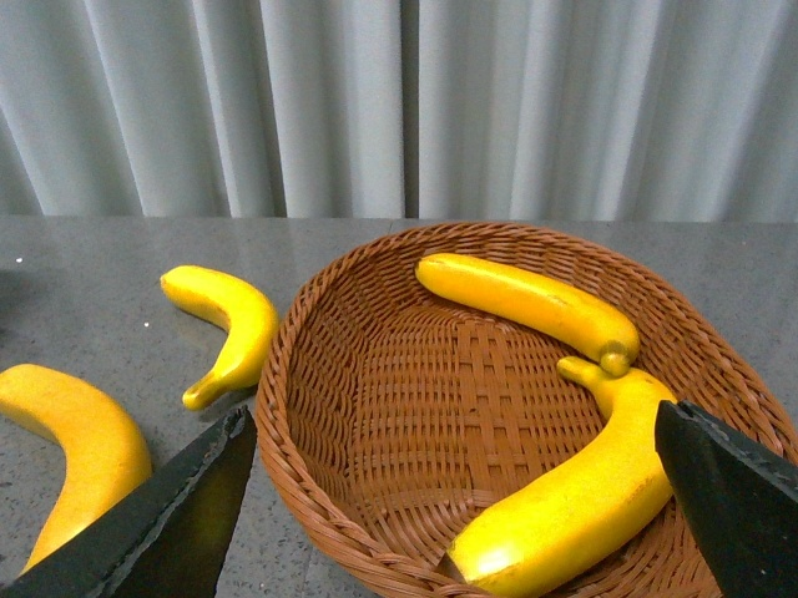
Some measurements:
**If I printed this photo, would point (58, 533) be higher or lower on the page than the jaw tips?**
lower

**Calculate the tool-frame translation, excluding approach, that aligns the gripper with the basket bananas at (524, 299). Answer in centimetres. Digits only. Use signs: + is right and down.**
(8, 11)

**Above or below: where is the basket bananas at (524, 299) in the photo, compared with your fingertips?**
above

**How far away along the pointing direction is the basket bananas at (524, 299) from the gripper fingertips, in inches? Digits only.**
9

